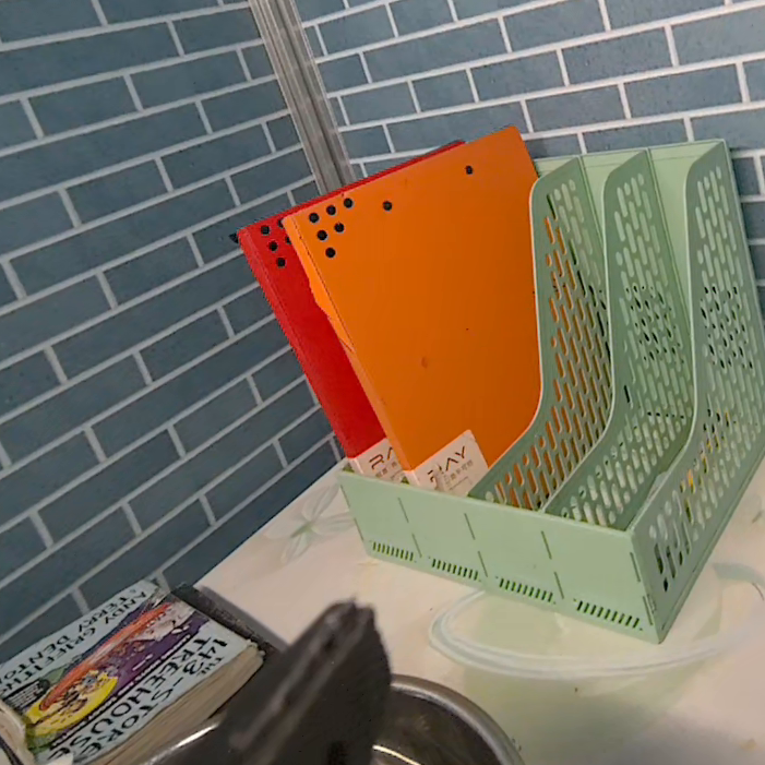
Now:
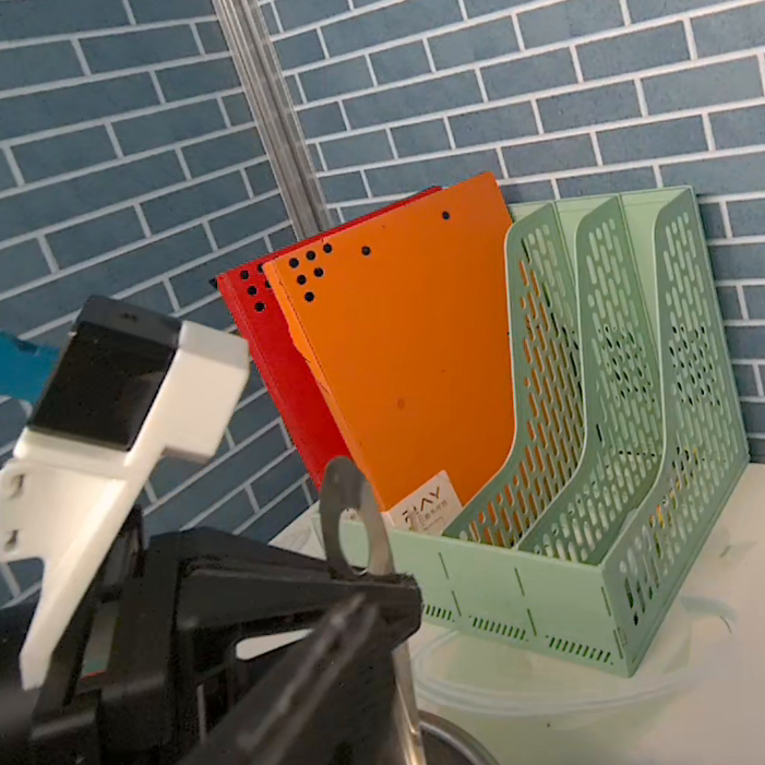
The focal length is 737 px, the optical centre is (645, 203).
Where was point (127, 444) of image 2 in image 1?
moved
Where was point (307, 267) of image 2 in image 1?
[327, 223]
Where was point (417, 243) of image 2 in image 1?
[440, 199]
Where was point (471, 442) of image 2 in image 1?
[497, 402]
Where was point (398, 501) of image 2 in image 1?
[424, 460]
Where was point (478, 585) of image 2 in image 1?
[504, 547]
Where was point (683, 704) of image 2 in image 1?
[714, 672]
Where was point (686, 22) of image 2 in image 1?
out of view
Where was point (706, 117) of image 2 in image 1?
[740, 66]
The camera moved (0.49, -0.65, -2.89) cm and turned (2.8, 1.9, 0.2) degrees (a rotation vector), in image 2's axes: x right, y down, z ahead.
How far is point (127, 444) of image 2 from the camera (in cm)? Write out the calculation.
In image 1: it moved, so can't triangulate
Depth ≈ 21.3 cm
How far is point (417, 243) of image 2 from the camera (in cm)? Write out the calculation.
In image 1: (440, 199)
Lens distortion: small
Without the rotation = (440, 199) rotated by (-2.8, -1.9, -0.2) degrees = (413, 236)
Shift in y = 236 - 243 = -7 px, too small to triangulate
Depth ≈ 70.0 cm
